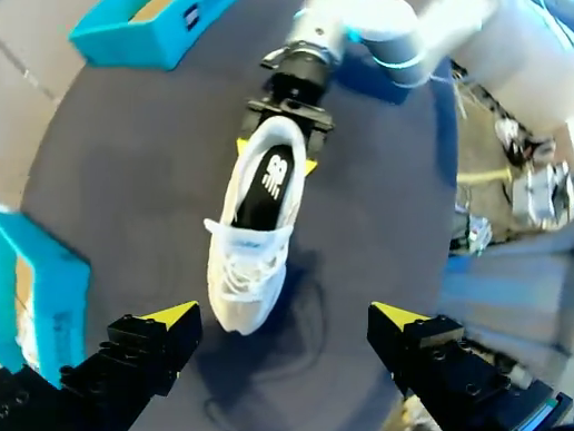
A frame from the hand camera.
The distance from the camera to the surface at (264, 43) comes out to 405 millimeters.
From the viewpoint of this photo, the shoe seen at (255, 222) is 321 millimeters away.
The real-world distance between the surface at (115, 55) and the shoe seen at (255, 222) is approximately 488 millimeters.
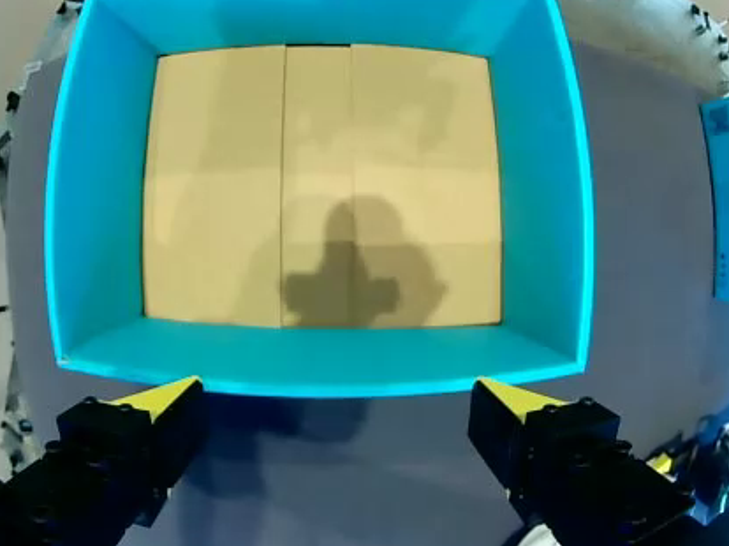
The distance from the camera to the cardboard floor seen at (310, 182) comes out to 332 millimeters.
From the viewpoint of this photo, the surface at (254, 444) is 352 millimeters away.
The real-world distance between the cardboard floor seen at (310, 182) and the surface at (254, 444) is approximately 275 millimeters.
